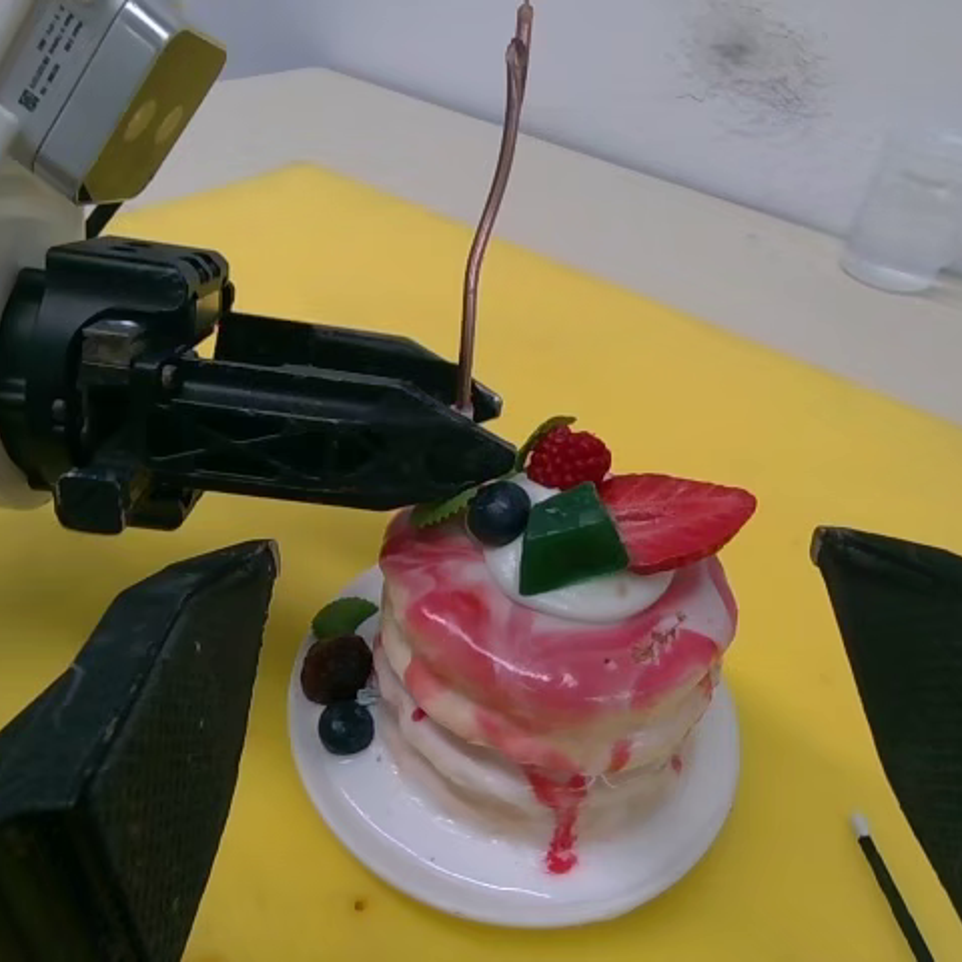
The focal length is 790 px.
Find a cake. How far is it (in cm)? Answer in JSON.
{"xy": [556, 632], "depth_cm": 16.3}
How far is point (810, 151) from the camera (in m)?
0.62
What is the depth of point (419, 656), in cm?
17.5
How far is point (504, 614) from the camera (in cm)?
16.5
